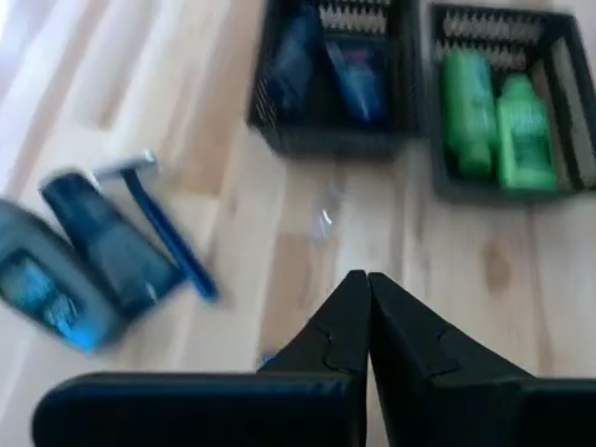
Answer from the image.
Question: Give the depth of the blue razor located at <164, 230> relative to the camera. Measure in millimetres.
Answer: Close to 270 mm.

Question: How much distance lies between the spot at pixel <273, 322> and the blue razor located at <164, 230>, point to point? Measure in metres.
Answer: They're about 0.093 m apart.

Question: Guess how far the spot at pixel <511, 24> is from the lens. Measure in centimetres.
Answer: Roughly 29.4 cm.

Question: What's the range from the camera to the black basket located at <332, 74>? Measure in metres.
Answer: Around 0.315 m.

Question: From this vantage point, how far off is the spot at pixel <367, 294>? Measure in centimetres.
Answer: That's 8.9 cm.

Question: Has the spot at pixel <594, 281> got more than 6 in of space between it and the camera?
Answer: yes

